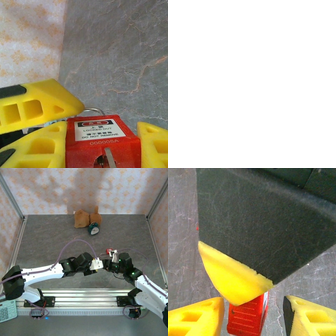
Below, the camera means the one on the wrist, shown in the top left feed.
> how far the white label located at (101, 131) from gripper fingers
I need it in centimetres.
1.0 cm
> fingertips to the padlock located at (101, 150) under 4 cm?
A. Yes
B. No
A
